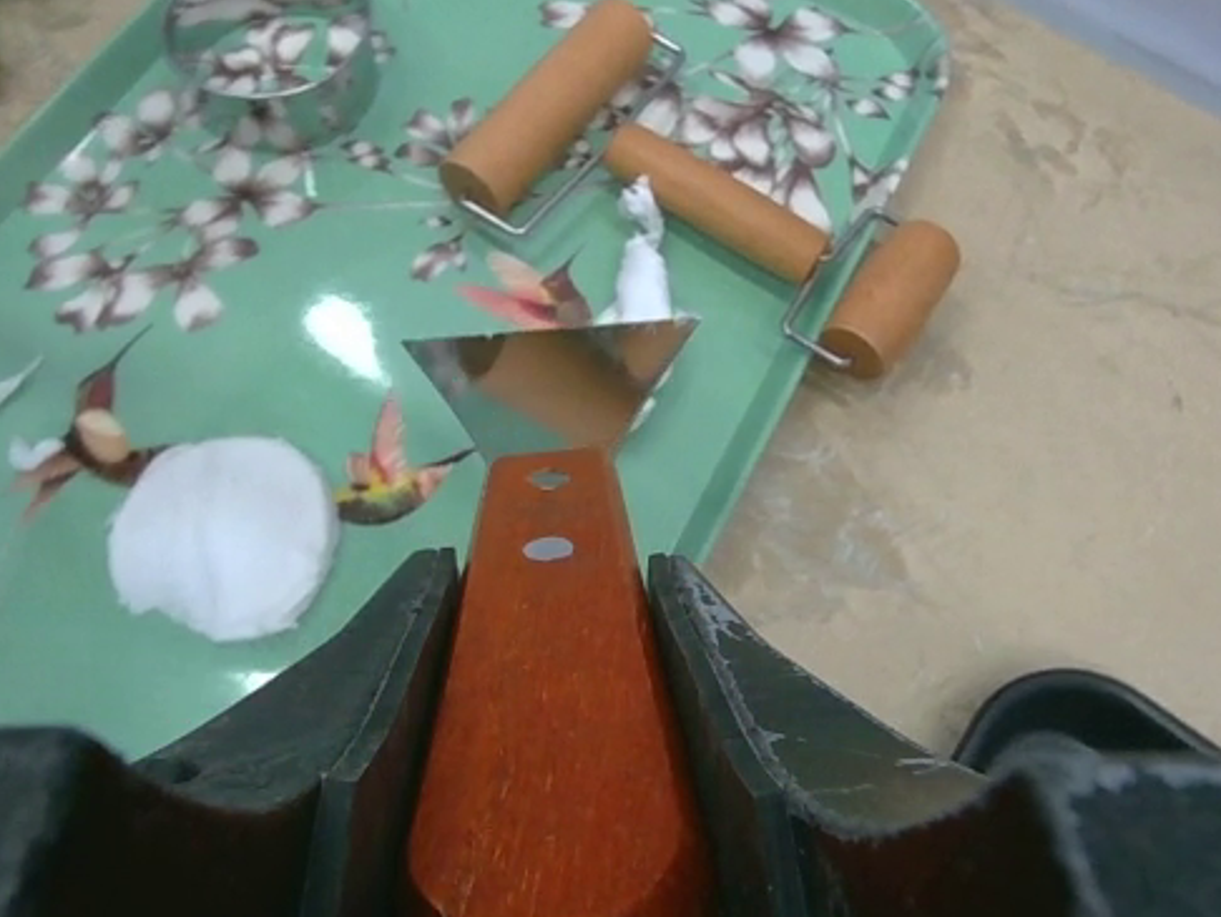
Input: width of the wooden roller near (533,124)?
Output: 1.2 in
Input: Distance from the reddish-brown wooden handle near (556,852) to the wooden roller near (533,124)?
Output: 14.1 in
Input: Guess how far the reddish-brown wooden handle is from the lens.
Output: 3.3 in
